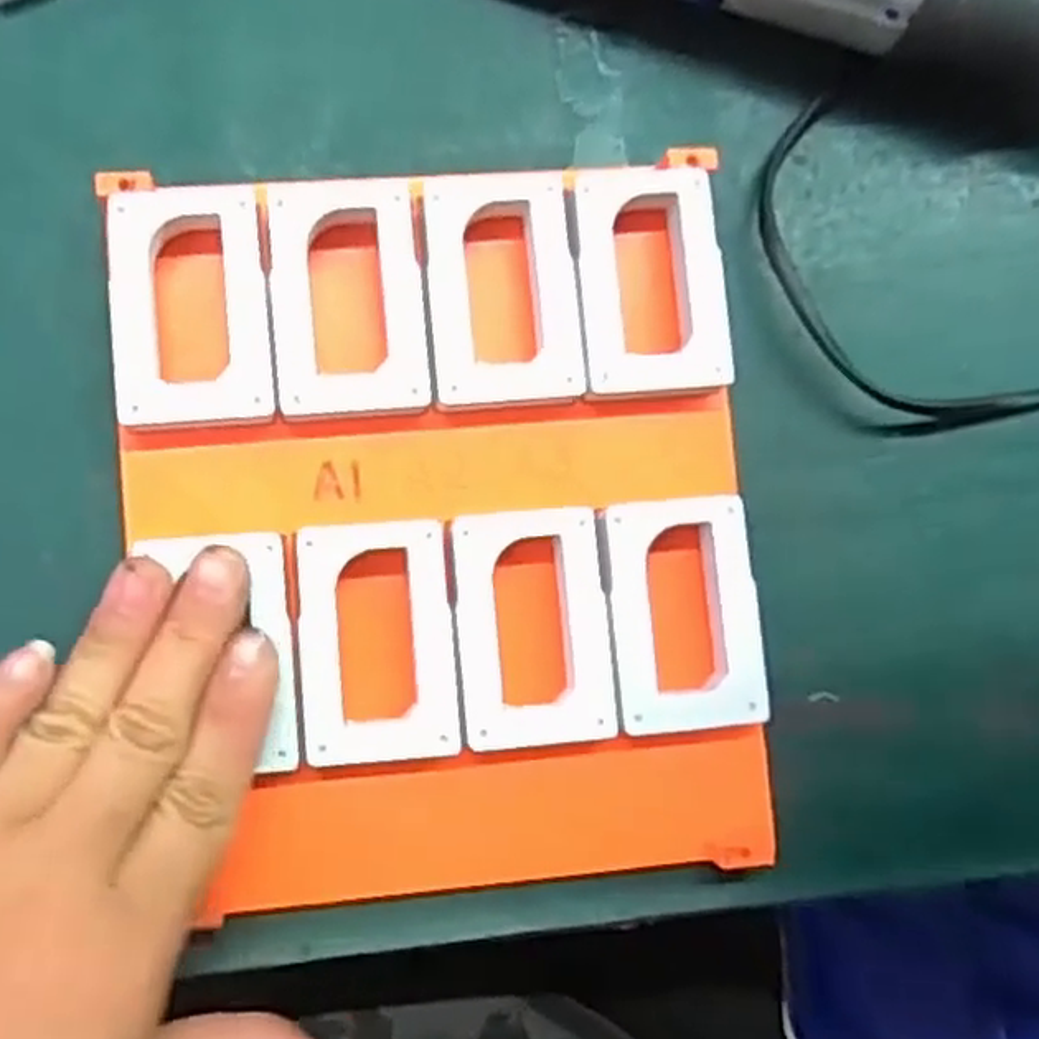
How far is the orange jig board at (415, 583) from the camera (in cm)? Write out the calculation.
Edges: (395, 176), (469, 893)
Physical size ~ 19.0 cm
Size in the image = sqrt((469 - 395)**2 + (893 - 176)**2) = 721 px
Focal length ~ 1080 px
Depth = focal length * physical size / size in the image = 1080 * 19.0 / 721 = 28.5 cm
